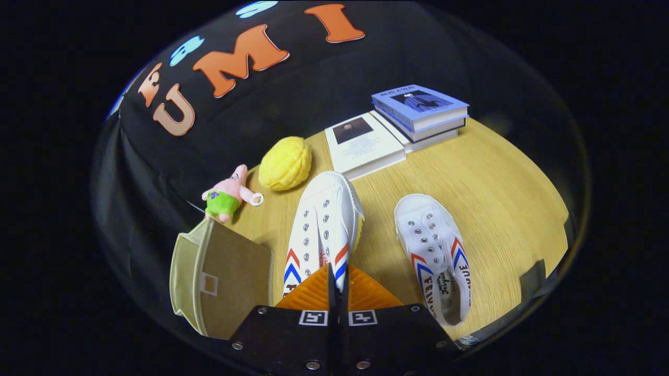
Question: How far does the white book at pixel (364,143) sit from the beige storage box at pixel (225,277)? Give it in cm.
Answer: Roughly 43.9 centimeters

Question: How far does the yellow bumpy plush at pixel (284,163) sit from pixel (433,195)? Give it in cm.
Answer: Roughly 33.6 centimeters

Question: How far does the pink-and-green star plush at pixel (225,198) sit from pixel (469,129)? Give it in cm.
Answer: Roughly 75.5 centimeters

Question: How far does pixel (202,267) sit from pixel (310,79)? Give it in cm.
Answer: Roughly 72.8 centimeters

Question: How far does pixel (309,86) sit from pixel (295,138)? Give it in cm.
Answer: Roughly 31.2 centimeters

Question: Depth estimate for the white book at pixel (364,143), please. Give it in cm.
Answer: Roughly 41.0 centimeters

